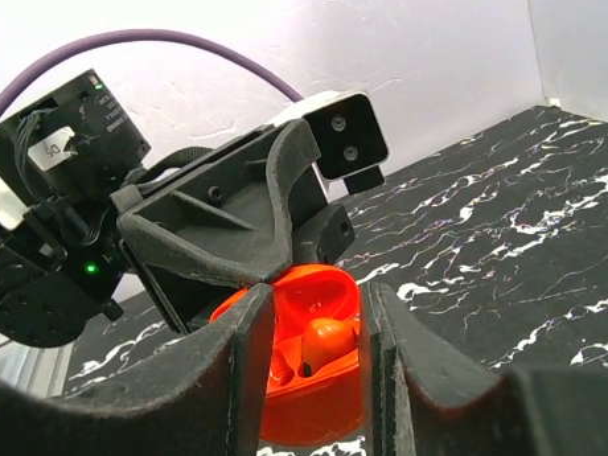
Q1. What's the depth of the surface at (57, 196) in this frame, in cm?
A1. Approximately 29.0 centimetres

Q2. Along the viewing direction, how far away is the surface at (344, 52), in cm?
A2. Approximately 68.0 centimetres

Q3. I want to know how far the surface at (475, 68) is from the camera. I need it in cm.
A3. Approximately 72.9 centimetres

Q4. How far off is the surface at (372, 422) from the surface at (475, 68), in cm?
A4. Approximately 70.4 centimetres

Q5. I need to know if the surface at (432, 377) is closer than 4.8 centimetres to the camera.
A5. No

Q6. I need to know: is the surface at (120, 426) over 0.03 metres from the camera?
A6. Yes

